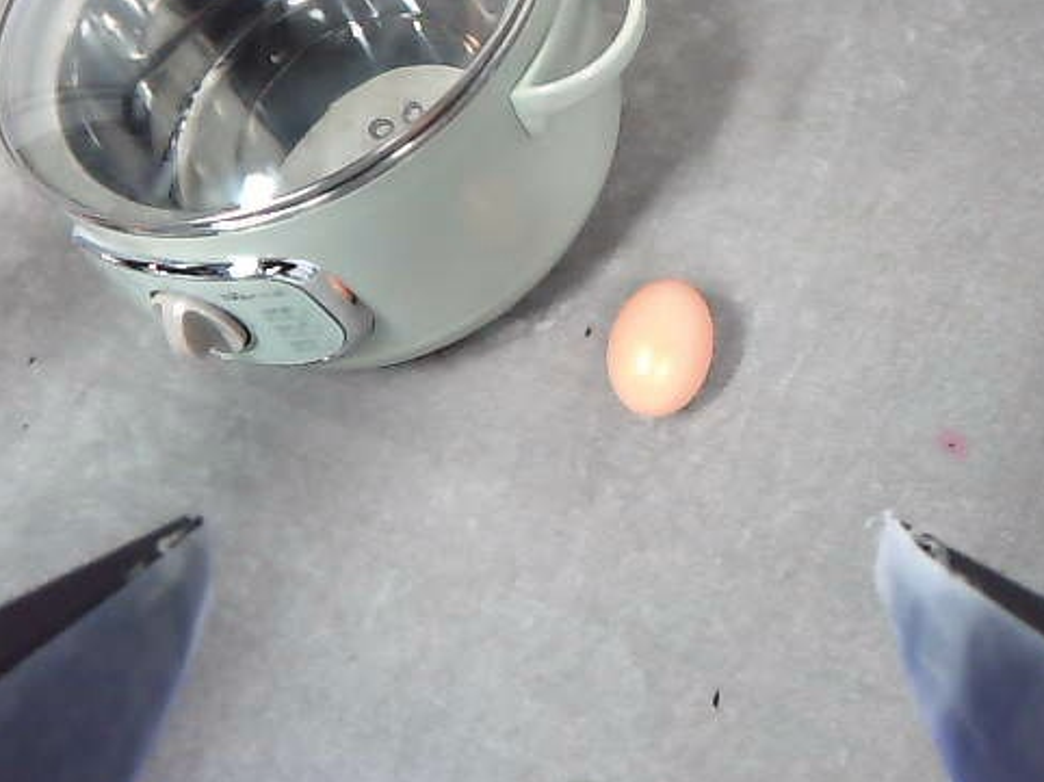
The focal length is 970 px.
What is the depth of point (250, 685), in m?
0.407
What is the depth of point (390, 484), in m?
0.430
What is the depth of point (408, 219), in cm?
35.3
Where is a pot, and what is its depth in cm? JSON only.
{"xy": [321, 128], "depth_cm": 51.4}
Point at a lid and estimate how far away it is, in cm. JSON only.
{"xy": [200, 85], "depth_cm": 48.5}
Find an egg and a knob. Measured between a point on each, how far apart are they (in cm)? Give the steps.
Egg: at (663, 330), depth ≈ 38.8 cm
Knob: at (200, 330), depth ≈ 39.0 cm
Difference in the image plane ≈ 18.5 cm
Depth difference = 39.0 - 38.8 = 0.2 cm
Distance = sqrt(difference in the image plane^2 + depth difference^2) = sqrt(18.5^2 + 0.2^2) = 18.5 cm
